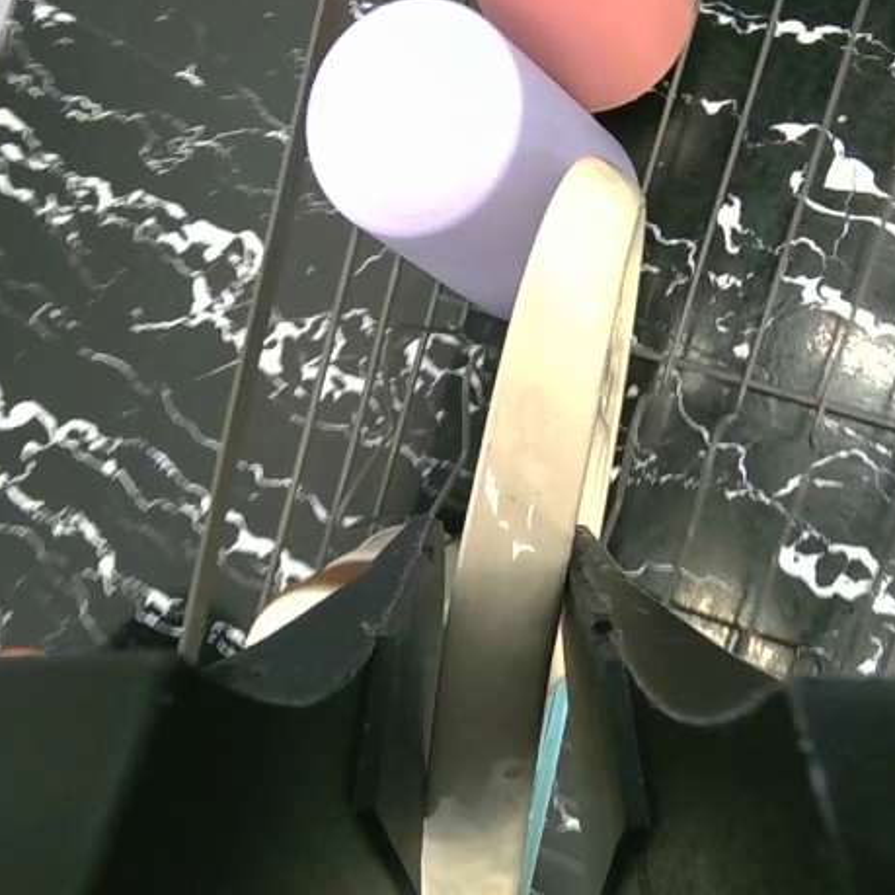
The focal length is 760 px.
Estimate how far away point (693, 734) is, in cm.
4.7
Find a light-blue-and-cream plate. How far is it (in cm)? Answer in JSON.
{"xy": [543, 408], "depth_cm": 12.3}
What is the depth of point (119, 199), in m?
0.408
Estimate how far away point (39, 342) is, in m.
0.431
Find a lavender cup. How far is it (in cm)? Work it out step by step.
Position in the image: (445, 145)
Edges: (372, 234), (530, 59)
Apparent size = sqrt((530 - 372)^2 + (234 - 59)^2) = 236 px
Real size ≈ 6.0 cm
Depth = focal length * real size / apparent size = 760 * 6.0 / 236 = 19.3 cm
